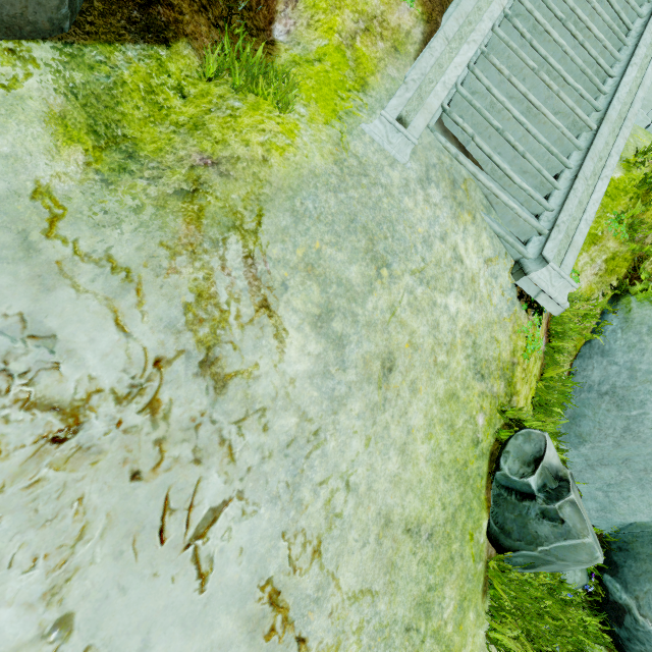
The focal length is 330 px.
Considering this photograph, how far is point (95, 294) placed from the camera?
6.74 feet

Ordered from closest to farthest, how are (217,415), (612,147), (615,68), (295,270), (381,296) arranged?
(217,415)
(295,270)
(381,296)
(612,147)
(615,68)

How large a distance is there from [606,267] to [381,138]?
4705mm

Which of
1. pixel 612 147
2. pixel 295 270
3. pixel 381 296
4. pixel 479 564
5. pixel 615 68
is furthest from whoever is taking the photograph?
pixel 615 68

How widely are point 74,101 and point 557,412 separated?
629 cm

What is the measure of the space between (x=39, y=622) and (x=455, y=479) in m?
3.22

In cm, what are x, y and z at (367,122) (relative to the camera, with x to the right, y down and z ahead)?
(43, -212, 341)

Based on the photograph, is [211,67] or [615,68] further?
[615,68]

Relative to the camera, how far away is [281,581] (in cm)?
221

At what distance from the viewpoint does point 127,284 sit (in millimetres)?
2117

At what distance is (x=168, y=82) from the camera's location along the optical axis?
252 cm

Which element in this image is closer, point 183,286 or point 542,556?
point 183,286

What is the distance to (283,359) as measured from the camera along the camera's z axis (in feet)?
7.98

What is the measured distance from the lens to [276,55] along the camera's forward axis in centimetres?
295

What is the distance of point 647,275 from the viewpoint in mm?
5270

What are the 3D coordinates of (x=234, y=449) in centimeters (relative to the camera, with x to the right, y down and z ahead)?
(-61, 83, 218)

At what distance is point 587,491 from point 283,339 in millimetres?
6165

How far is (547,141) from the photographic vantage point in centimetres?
451

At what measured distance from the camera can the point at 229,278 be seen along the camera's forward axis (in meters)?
2.36

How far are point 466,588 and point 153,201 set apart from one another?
4.44m

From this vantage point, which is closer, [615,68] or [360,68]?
[360,68]

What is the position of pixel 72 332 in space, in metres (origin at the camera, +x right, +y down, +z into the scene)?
(-1.54, 0.04, 1.98)

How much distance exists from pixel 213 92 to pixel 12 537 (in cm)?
324
